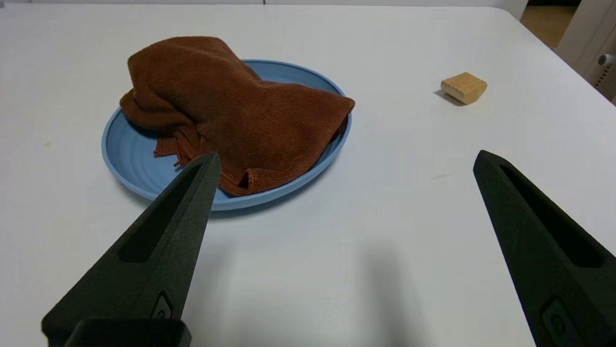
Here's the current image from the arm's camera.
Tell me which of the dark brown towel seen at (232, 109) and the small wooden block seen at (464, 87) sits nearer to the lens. the dark brown towel
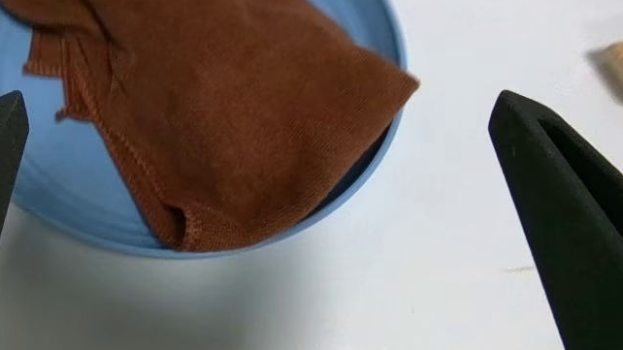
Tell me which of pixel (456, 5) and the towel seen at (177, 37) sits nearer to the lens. the towel seen at (177, 37)
